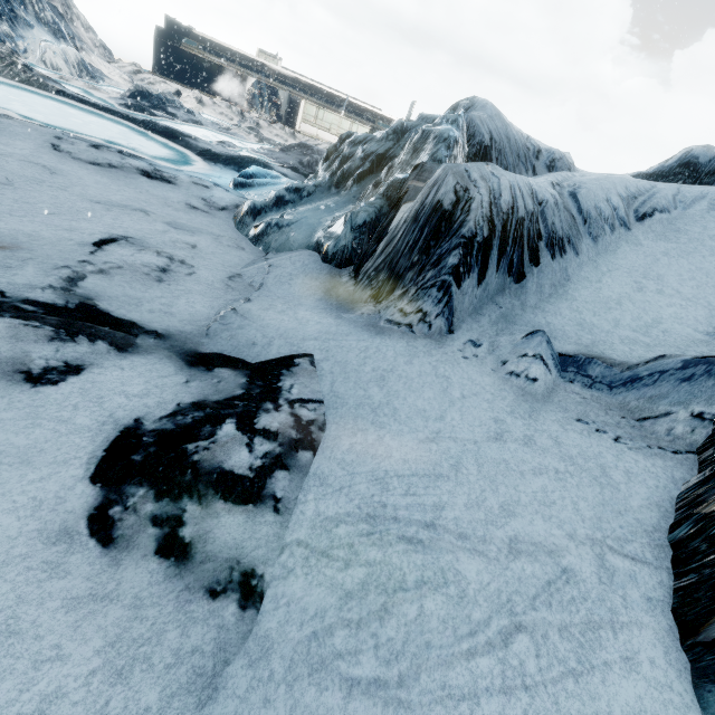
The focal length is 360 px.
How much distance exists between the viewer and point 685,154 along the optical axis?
49.9 feet

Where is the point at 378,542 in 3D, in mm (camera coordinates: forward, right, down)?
(2826, 163, 1462)

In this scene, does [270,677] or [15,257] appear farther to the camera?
[15,257]

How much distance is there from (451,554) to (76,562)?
2.64 meters

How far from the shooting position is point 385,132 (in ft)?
32.0

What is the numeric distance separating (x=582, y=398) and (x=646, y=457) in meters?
0.94

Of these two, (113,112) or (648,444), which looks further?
(113,112)

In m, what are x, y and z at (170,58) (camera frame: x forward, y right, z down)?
(33.56, -17.57, -28.06)

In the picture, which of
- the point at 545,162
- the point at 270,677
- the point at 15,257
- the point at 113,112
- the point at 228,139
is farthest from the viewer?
the point at 228,139

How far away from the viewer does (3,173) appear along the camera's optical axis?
738cm

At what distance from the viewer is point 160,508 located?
9.07 ft

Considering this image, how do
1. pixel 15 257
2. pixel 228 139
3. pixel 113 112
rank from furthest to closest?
pixel 228 139 > pixel 113 112 > pixel 15 257

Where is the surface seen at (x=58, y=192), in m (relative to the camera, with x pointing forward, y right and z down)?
(7.68, -6.42, -3.54)

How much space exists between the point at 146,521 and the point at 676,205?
11354mm

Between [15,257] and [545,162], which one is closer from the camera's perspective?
[15,257]

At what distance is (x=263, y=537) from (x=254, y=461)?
26.1 inches

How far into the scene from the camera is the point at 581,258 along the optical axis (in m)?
6.50

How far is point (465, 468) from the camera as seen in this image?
3416 millimetres

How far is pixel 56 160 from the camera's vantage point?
928 centimetres

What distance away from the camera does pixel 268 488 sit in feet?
10.2

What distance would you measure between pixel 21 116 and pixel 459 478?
17.9m

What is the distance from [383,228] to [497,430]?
4416mm

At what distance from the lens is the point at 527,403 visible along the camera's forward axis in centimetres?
419
